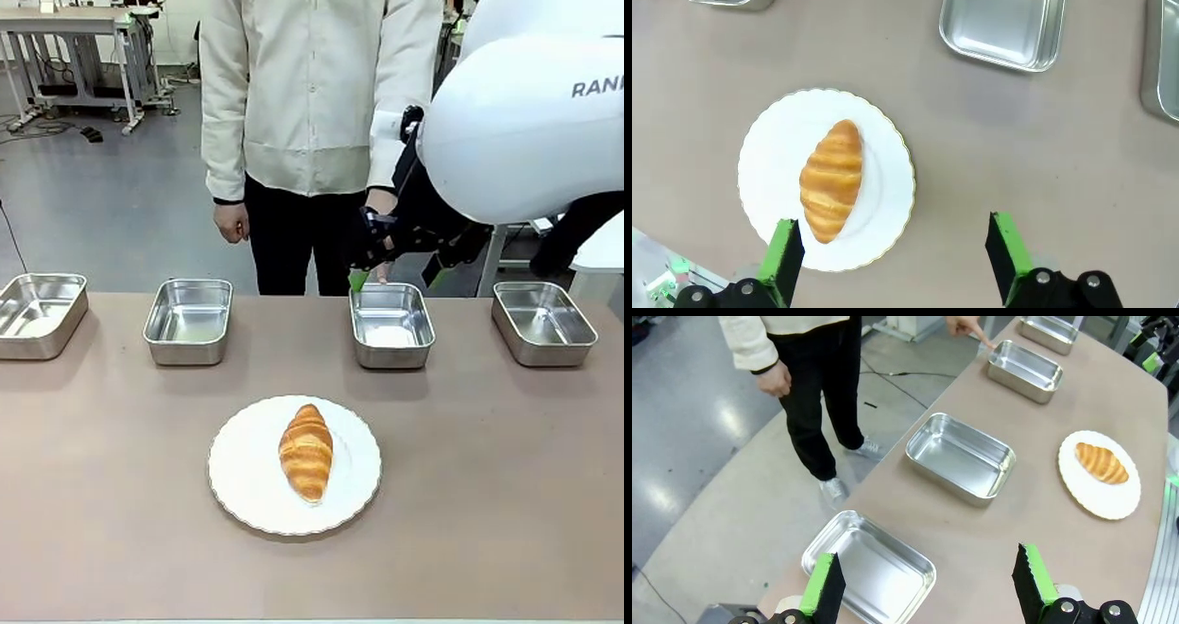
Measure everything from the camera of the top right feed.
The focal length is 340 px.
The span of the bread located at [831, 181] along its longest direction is 127 millimetres.
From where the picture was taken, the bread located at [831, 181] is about 363 millimetres away.
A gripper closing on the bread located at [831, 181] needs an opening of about 65 millimetres.
